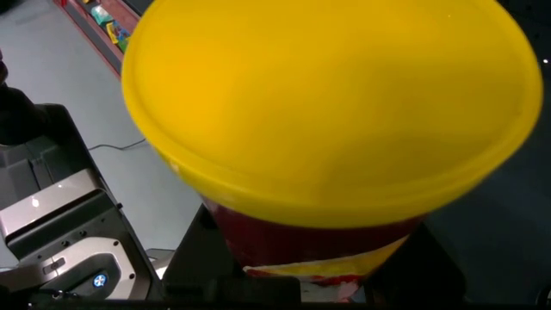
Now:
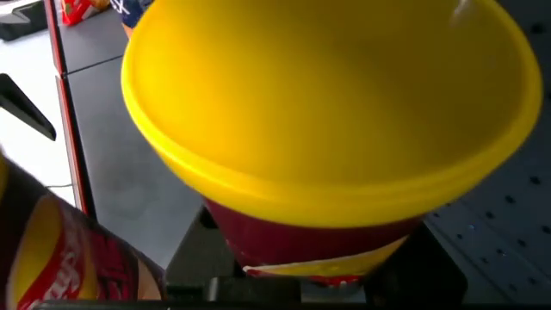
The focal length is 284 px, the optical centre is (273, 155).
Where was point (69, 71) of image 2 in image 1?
out of view
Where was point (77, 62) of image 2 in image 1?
out of view
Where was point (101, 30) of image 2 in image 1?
out of view
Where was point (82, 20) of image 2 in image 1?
out of view
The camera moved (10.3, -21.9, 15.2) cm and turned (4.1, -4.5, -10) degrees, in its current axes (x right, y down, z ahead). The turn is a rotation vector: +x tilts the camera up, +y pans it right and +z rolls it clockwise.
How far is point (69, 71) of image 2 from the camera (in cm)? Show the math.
Match in image 1: out of view, so can't triangulate
Depth by eye ≈ 44.8 cm
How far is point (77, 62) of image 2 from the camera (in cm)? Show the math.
Match in image 1: out of view, so can't triangulate
Depth by eye ≈ 46.4 cm
